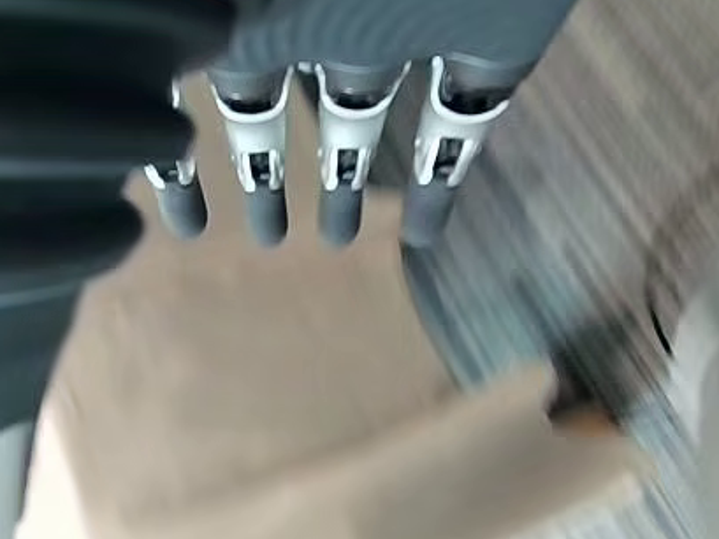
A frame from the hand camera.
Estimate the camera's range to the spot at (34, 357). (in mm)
The camera is 63mm from the spot at (34, 357).
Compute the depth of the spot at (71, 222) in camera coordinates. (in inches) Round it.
Roughly 2in from the viewpoint.
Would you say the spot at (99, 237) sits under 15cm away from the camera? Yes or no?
Yes
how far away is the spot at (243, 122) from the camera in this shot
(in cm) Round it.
Estimated at 14cm.
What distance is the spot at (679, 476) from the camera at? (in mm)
Maybe 618mm.
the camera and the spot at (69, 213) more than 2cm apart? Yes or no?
Yes
